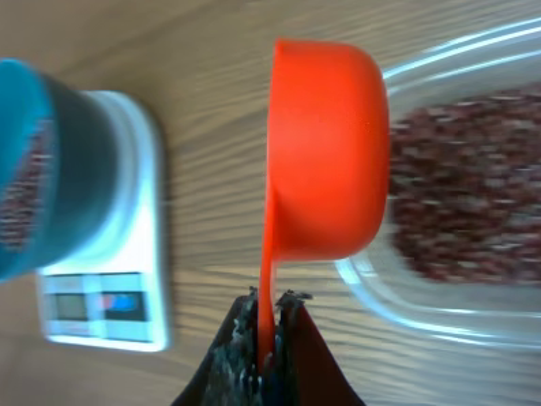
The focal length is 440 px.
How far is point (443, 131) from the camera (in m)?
0.221
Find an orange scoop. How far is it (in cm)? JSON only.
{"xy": [327, 172], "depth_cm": 10.1}
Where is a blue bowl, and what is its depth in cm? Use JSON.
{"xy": [15, 98], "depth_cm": 37.7}
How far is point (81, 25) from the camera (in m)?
0.473
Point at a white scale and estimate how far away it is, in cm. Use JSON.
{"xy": [102, 294], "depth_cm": 37.2}
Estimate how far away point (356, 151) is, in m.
0.102
